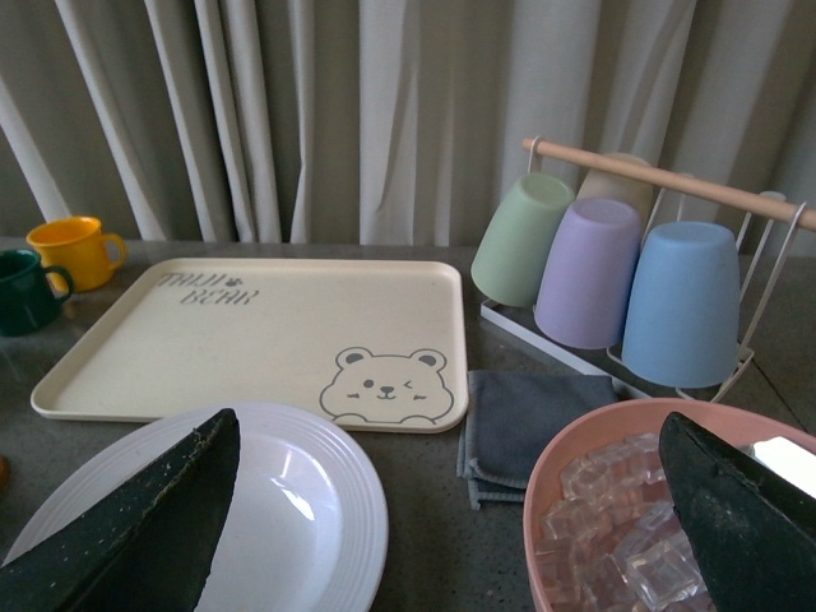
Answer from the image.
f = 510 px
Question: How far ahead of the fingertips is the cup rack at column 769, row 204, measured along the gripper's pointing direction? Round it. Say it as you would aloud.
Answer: eleven inches

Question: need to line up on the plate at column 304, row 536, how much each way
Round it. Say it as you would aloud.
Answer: left three inches, down nine inches

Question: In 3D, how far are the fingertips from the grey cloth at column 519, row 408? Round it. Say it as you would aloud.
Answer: thirteen inches

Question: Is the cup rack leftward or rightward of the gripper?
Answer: right

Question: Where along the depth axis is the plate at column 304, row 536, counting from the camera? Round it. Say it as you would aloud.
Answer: thirteen inches

